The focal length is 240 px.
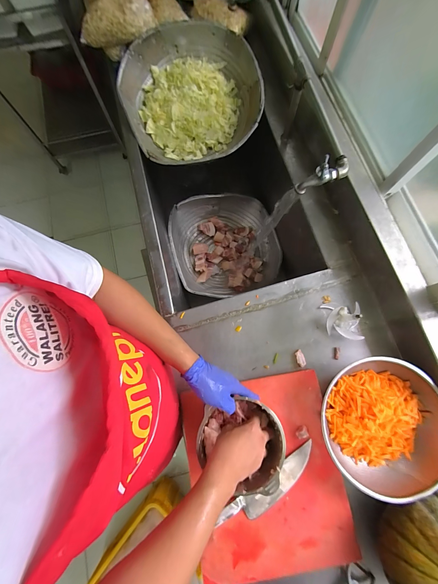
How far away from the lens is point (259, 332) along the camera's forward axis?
0.658 metres

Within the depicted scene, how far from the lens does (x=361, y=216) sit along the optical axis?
2.038 ft

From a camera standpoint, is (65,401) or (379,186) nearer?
(65,401)

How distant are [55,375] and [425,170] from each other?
1.540 meters

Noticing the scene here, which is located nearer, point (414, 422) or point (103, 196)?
point (414, 422)

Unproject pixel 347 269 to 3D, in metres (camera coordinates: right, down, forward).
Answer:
(0.365, -0.062, 0.680)

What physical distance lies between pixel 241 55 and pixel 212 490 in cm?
124.8

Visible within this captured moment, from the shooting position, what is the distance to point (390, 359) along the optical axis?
0.542 meters

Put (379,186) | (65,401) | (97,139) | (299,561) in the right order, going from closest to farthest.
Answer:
(65,401) → (299,561) → (379,186) → (97,139)

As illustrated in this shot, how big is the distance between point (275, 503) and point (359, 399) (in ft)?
0.972

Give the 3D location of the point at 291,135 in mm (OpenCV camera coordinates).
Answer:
(233, -504, 772)

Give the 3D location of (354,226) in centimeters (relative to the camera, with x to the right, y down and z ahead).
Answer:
(36.2, -17.4, 64.1)

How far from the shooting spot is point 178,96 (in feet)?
2.888

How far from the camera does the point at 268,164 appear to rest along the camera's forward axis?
1.087 metres

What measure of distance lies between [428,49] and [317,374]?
1203mm

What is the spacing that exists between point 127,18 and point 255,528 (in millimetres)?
1436

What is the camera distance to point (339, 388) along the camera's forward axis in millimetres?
574

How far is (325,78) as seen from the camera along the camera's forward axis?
2.493 ft

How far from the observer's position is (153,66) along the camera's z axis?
85.7 centimetres

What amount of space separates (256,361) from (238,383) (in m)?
0.152

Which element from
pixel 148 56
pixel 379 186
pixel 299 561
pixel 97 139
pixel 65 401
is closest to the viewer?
pixel 65 401

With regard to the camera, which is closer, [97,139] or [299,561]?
[299,561]

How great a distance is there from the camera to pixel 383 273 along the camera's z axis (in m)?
0.603
